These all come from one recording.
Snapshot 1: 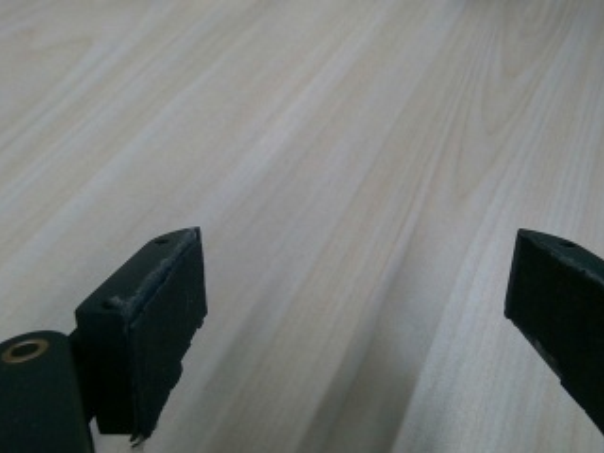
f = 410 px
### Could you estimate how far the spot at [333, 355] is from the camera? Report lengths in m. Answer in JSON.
{"answer_m": 0.13}

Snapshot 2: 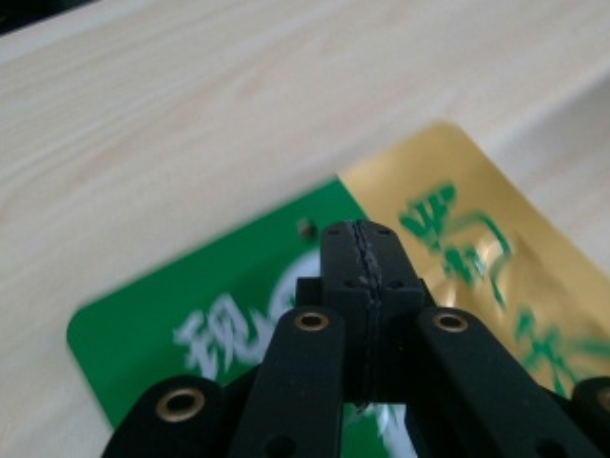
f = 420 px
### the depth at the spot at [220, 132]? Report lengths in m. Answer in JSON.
{"answer_m": 0.19}

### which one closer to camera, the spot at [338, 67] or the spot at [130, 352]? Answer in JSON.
{"answer": "spot at [130, 352]"}

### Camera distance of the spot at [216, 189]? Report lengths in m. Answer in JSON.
{"answer_m": 0.17}

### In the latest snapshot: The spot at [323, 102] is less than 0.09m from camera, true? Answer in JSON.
{"answer": false}

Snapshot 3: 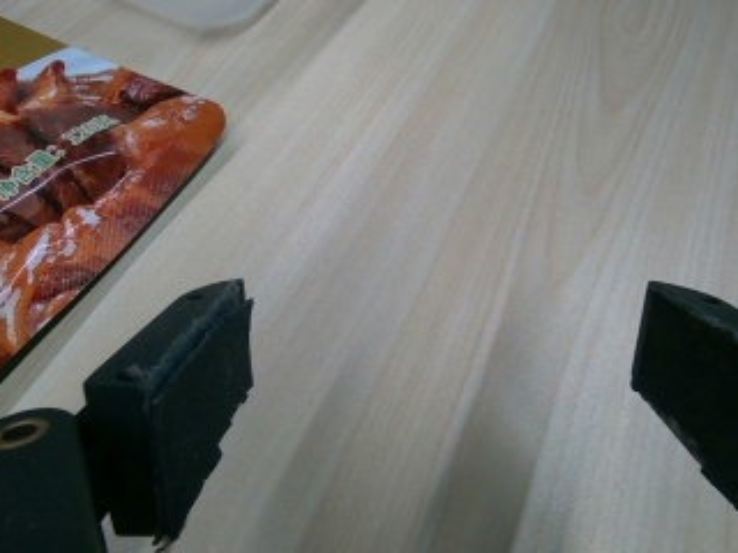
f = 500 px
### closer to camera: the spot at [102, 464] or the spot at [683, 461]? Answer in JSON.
{"answer": "spot at [102, 464]"}

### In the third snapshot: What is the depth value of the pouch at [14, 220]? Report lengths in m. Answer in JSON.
{"answer_m": 0.15}

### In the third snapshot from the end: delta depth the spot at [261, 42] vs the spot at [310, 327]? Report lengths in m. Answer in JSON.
{"answer_m": 0.06}

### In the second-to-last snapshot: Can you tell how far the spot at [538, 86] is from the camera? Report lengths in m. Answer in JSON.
{"answer_m": 0.20}

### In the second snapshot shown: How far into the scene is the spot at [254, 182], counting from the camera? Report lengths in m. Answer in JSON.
{"answer_m": 0.18}

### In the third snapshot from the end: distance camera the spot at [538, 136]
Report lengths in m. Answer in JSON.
{"answer_m": 0.18}

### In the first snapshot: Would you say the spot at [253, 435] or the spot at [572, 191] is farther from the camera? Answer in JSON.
{"answer": "spot at [572, 191]"}

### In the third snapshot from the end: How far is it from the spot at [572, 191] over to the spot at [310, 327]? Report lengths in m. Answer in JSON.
{"answer_m": 0.13}

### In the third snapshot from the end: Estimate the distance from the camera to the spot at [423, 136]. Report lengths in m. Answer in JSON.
{"answer_m": 0.17}

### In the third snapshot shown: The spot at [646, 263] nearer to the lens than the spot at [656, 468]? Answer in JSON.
{"answer": false}

